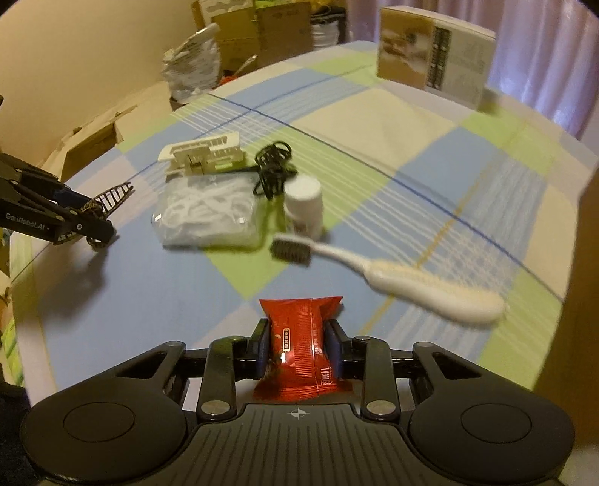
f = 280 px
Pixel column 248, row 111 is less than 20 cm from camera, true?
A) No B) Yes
A
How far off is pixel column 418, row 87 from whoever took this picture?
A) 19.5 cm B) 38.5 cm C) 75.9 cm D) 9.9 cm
B
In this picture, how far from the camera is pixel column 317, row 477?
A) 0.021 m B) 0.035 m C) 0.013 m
B
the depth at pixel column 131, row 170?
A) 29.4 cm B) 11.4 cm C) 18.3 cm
A
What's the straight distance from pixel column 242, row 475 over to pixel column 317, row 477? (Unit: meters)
0.012 m
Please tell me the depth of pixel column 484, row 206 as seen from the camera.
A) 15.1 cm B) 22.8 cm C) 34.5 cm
B
